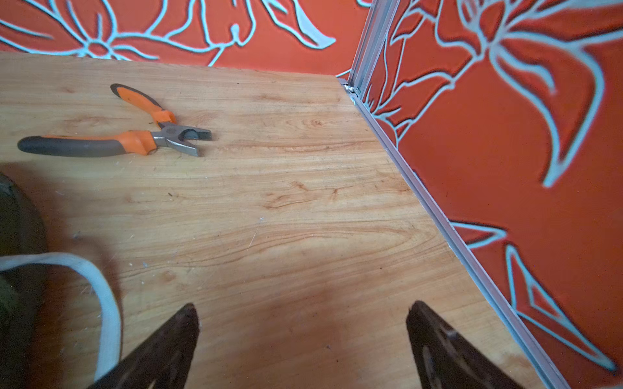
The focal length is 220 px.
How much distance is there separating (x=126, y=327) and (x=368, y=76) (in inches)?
20.34

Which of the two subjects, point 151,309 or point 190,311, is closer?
point 190,311

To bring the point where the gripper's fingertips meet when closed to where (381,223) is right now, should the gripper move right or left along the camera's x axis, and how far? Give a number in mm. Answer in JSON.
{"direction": "right", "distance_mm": 80}

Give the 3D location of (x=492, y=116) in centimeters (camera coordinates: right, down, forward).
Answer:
(22.0, -8.0, 25.6)

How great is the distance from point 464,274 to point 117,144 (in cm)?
36.0

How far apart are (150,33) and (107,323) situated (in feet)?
1.310

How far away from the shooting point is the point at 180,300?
0.505 feet

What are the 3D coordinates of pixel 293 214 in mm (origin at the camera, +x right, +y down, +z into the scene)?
(-12, 22, 219)

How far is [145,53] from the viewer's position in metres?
0.366

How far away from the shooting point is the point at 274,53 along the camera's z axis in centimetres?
41.9

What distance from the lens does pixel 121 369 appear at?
63 mm

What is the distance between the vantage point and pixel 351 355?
15.3 centimetres

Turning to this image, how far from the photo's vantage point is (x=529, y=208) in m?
0.228

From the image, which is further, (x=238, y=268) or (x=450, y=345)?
(x=238, y=268)

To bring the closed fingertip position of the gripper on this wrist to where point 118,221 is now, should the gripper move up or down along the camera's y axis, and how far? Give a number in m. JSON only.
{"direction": "up", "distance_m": 0.026}

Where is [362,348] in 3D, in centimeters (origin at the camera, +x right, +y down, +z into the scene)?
(4.1, 10.6, 15.7)

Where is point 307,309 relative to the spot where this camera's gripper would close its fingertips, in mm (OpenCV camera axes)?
(1, 34, 71)

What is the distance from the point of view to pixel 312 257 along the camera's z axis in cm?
19.3

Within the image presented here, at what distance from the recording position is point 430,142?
1.112 feet

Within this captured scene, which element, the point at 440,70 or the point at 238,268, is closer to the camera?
the point at 238,268

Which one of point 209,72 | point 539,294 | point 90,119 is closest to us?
point 539,294

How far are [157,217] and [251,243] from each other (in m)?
0.084

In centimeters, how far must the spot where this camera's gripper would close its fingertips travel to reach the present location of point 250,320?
7.9

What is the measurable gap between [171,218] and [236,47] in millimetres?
334

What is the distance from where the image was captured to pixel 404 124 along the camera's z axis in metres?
0.387

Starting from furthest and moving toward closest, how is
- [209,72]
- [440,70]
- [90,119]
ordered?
[209,72], [440,70], [90,119]

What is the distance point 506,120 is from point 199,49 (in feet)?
1.515
